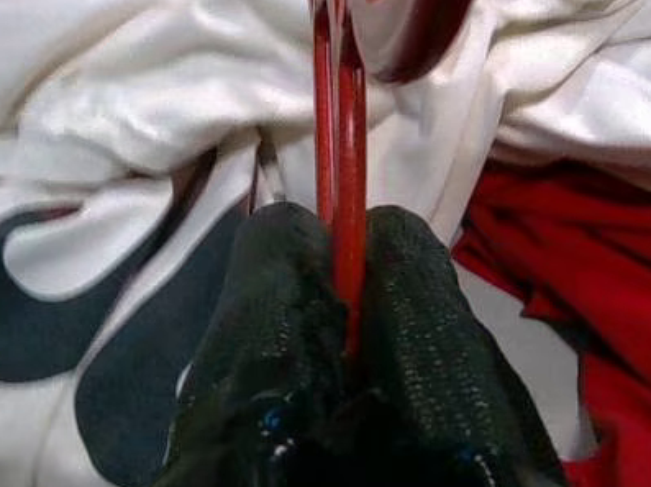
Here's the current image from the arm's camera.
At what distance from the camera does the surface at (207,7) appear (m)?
Maybe 0.222 metres.
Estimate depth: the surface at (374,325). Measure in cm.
6.8 centimetres from the camera.
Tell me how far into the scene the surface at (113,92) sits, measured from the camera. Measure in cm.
Somewhere near 22.7 centimetres.
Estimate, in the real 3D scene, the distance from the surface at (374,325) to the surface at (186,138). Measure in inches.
Somewhere around 5.8 inches.
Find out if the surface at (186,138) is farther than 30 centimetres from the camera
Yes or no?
no
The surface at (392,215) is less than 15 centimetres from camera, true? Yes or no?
yes
